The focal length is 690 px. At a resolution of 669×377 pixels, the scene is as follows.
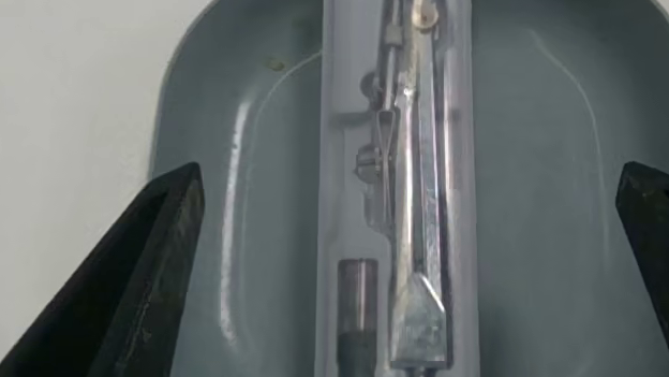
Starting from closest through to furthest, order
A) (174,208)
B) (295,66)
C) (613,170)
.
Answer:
(174,208), (613,170), (295,66)

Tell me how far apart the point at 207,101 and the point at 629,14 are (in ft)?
0.40

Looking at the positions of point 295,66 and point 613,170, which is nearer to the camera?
point 613,170

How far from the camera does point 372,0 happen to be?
178 mm

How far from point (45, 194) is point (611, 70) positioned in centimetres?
17.4

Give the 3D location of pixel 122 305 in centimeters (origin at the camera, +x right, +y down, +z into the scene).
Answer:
(-2.7, 1.5, 8.9)

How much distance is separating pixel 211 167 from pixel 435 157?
0.229 ft

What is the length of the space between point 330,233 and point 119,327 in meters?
0.08

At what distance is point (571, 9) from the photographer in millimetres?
190

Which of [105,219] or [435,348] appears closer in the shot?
[435,348]

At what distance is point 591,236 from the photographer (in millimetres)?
179

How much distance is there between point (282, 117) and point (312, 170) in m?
0.02

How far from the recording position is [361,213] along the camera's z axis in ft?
0.54

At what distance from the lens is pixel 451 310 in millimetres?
157

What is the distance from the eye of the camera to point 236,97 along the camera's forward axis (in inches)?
8.20

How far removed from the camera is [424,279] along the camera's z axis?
0.16 m

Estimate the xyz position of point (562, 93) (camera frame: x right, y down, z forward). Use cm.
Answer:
(6.4, -2.6, 19.1)

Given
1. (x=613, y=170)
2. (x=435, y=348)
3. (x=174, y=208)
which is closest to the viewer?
(x=174, y=208)

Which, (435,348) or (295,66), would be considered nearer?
(435,348)

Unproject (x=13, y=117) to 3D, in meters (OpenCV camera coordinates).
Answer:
(-0.106, -0.023, 0.231)

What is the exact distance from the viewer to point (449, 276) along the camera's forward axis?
0.521 ft

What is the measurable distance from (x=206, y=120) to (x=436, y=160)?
74 mm

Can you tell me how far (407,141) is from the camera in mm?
166
